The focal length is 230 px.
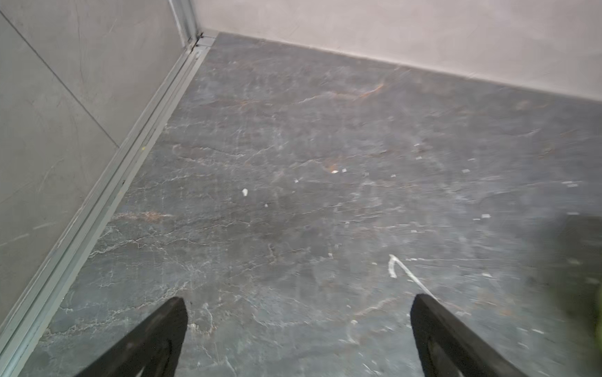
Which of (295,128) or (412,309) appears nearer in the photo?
(412,309)

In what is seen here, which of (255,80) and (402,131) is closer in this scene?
(402,131)

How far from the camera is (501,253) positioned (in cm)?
30.6

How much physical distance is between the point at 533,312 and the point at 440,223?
129 mm

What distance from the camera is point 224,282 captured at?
0.871 feet

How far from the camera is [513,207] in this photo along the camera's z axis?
0.34 m

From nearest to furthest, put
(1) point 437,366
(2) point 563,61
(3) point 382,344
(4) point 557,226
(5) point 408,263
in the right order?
(1) point 437,366
(3) point 382,344
(5) point 408,263
(4) point 557,226
(2) point 563,61

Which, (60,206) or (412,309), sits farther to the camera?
(60,206)

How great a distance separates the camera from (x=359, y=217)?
0.31 m

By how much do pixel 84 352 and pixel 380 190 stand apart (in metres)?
0.37

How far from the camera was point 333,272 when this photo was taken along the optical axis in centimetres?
28.0

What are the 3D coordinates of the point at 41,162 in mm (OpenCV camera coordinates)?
(-309, -29, 274)

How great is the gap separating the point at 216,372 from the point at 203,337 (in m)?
0.03

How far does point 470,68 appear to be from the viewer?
0.47 meters

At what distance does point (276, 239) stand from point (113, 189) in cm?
24.9

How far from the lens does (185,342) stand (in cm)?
23.8

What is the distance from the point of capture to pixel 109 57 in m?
0.34

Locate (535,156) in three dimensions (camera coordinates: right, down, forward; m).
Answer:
(0.392, -0.050, 0.391)

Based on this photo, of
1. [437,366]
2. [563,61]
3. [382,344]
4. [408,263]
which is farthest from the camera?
[563,61]

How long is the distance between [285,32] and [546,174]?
52.1 centimetres

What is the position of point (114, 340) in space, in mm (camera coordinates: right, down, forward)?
(-186, 141, 235)

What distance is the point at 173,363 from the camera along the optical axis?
0.09 meters

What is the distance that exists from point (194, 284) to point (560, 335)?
1.359 feet
